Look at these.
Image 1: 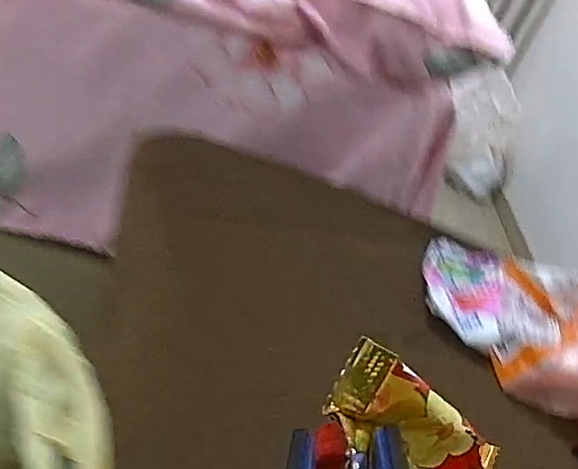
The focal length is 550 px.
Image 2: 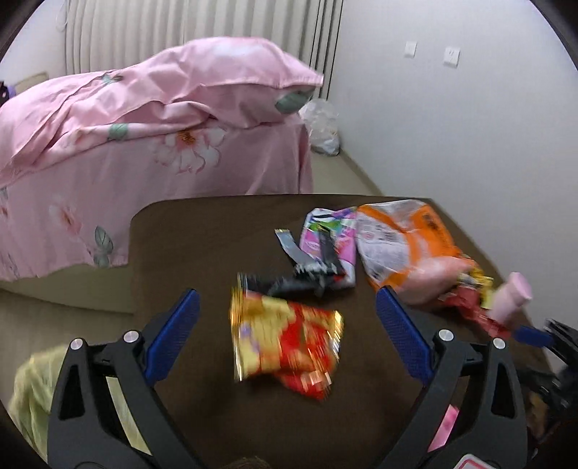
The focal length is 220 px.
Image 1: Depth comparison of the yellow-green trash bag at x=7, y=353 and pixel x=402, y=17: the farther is pixel x=402, y=17.
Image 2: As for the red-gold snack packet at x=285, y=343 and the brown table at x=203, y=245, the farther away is the brown table.
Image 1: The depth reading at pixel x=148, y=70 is 447 millimeters.
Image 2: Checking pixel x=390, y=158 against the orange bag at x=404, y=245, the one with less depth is the orange bag at x=404, y=245.
